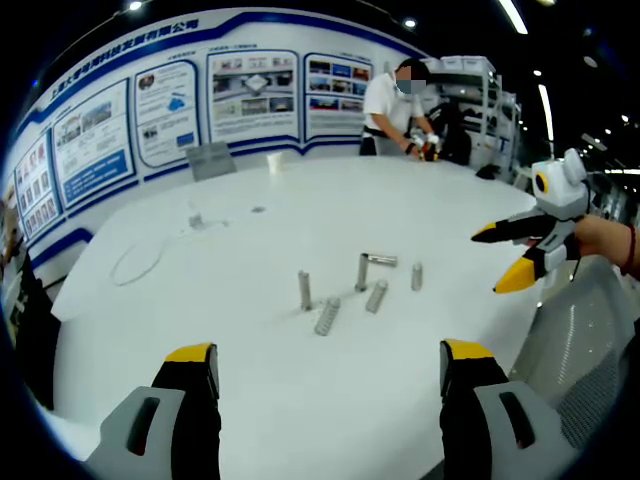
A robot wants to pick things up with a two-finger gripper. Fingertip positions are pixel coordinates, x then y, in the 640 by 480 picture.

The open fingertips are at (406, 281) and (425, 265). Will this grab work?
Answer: No

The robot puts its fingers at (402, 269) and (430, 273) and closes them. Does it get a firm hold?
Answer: Yes

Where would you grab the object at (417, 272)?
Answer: [[405, 272], [426, 275]]

